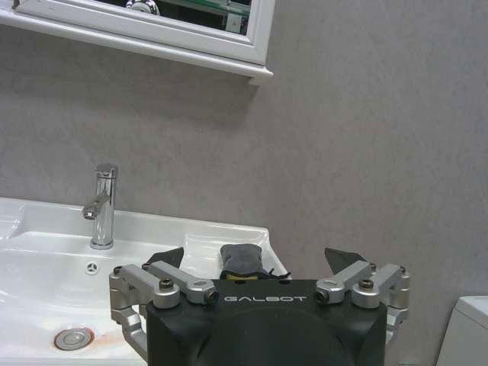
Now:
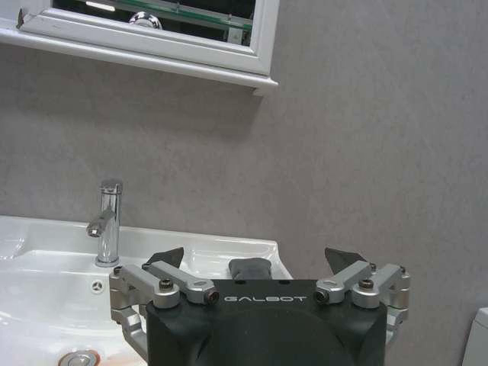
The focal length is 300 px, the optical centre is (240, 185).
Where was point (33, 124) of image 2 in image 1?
[29, 107]
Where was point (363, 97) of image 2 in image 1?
[357, 90]
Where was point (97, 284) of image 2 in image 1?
[92, 266]
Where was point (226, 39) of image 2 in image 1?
[224, 25]
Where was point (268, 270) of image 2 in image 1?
[259, 255]
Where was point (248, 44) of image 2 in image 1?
[245, 32]
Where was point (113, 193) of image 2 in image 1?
[109, 177]
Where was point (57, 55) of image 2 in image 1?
[53, 37]
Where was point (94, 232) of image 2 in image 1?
[89, 214]
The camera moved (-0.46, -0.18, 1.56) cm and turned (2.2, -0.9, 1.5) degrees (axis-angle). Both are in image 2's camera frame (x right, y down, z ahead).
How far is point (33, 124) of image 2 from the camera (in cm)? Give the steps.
In image 1: (29, 107)
Lens distortion: small
With the camera's turn undone = (29, 107) rotated by (-2.2, 0.9, -1.5) degrees = (36, 125)
Disparity in x = 36 - 33 = 3 px, too small to triangulate
Depth by eye ≈ 67.4 cm
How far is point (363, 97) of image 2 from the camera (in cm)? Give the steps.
In image 1: (357, 90)
Lens distortion: small
With the camera's turn undone = (357, 90) rotated by (-2.2, 0.9, -1.5) degrees = (359, 99)
Disparity in x = 359 - 363 = -4 px, too small to triangulate
Depth by eye ≈ 78.7 cm
